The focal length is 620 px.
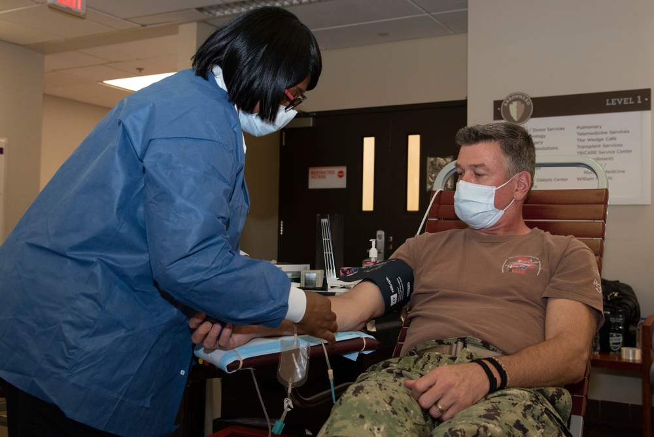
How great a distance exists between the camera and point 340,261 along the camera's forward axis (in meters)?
2.68

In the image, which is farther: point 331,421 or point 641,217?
point 641,217

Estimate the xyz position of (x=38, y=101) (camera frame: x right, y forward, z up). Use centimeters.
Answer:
(-283, 607, 115)

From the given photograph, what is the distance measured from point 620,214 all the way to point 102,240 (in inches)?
135

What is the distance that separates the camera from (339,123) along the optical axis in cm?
593

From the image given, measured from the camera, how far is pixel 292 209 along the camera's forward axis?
624 centimetres

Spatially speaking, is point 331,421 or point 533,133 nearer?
point 331,421

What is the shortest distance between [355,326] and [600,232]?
966 mm

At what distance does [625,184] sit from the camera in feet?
12.3

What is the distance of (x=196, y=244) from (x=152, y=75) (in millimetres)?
6305

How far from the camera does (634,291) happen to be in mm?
3729

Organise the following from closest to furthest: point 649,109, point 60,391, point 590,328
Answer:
point 60,391
point 590,328
point 649,109

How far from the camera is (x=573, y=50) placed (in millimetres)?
3967

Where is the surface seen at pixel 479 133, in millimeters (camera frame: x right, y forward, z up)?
(485, 1974, 270)

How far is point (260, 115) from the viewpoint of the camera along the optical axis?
4.17ft

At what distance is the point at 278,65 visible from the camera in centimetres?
121

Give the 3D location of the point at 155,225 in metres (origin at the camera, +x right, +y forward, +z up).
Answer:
(-0.29, 1.04, -0.01)

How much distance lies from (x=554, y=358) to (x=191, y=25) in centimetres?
452

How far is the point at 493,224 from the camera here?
194 cm

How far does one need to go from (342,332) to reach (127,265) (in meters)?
0.72

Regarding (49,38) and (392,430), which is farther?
(49,38)

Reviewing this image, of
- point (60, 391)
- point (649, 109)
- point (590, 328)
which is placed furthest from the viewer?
point (649, 109)

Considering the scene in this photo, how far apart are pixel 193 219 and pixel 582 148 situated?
3433mm
